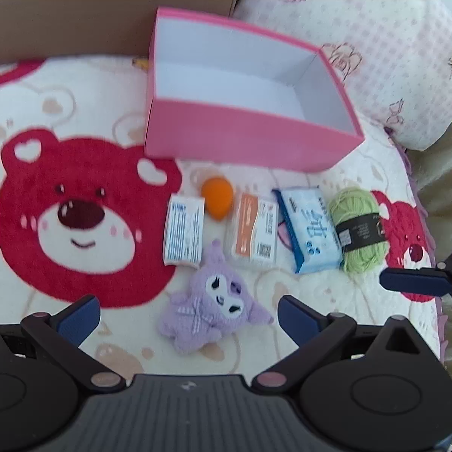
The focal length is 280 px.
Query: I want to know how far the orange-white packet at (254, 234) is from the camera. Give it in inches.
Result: 12.5 in
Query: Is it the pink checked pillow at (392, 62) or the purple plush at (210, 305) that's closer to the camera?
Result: the purple plush
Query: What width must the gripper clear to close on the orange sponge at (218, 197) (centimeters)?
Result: 3.7 cm
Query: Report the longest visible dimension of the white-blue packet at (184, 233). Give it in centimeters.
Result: 8.1 cm
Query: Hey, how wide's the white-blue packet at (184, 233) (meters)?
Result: 0.043 m
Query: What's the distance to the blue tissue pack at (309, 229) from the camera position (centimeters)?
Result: 34.7 cm
